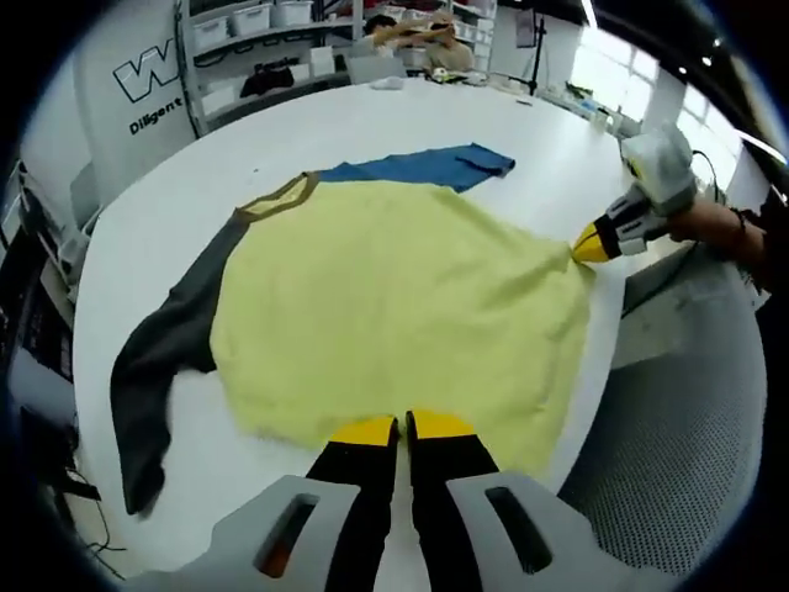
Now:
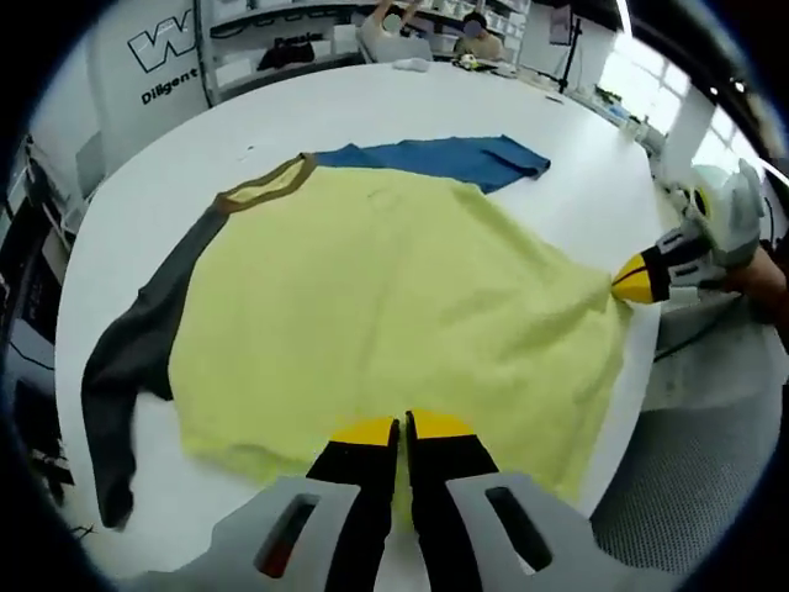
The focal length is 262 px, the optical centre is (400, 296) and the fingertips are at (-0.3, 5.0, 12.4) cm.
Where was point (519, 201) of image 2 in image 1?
[489, 196]
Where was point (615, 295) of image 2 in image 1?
[575, 259]
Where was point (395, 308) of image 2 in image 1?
[394, 283]
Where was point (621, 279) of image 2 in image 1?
[579, 245]
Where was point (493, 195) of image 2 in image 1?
[466, 193]
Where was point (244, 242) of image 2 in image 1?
[265, 246]
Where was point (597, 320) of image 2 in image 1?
[559, 278]
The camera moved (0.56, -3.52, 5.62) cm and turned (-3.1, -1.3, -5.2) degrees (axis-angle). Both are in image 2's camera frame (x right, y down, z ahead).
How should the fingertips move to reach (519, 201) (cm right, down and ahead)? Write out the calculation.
Same point in image 1: (489, 196)
Lens distortion: too large to triangulate
Depth by eye ≈ 26.9 cm
Right of the camera ≈ 13.9 cm
Down from the camera ≈ -11.0 cm
From the fingertips = (right, down, depth) - fingertips = (13.9, -11.0, 26.9) - (-0.3, 5.0, 12.4) = (14.2, -16.0, 14.5) cm
Between the fingers? no
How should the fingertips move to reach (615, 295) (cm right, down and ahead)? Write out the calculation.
Same point in image 1: (575, 259)
Lens distortion: too large to triangulate
Depth by eye ≈ 19.7 cm
Right of the camera ≈ 21.6 cm
Down from the camera ≈ -0.1 cm
From the fingertips = (right, down, depth) - fingertips = (21.6, -0.1, 19.7) - (-0.3, 5.0, 12.4) = (21.9, -5.1, 7.3) cm
Between the fingers? no
